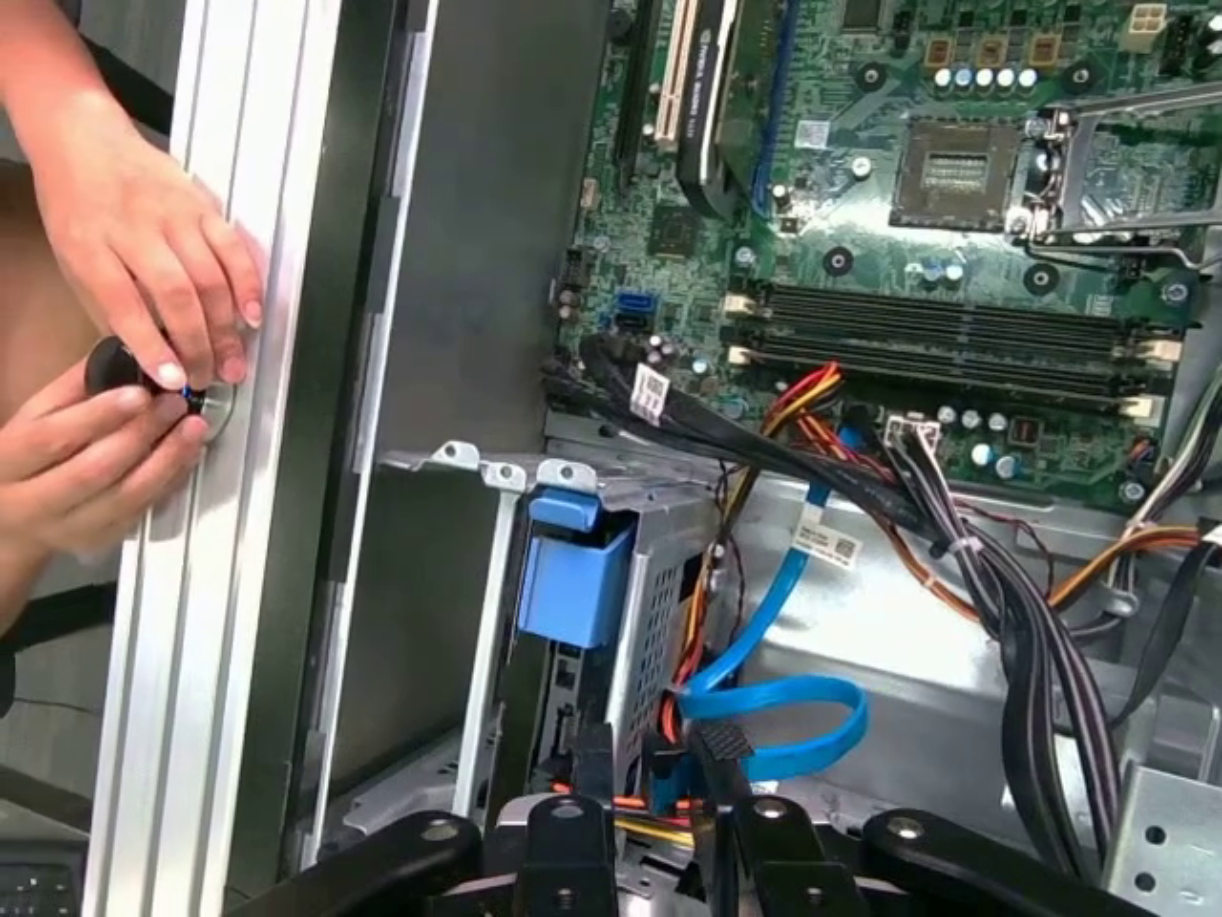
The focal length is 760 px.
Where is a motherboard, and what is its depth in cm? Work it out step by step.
Position in the image: (944, 199)
Edge pixels: (590, 142), (1207, 269)
Size in the image = √((1207 − 590)² + (269 − 142)²) = 630 px
Physical size ≈ 24.6 cm
Distance from the camera = focal length × physical size ÷ size in the image = 760 × 24.6 ÷ 630 = 29.7 cm
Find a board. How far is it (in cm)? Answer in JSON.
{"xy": [860, 100], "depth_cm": 30.5}
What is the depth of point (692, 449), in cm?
26.7
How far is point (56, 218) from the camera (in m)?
0.408
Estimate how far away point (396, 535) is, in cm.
25.5
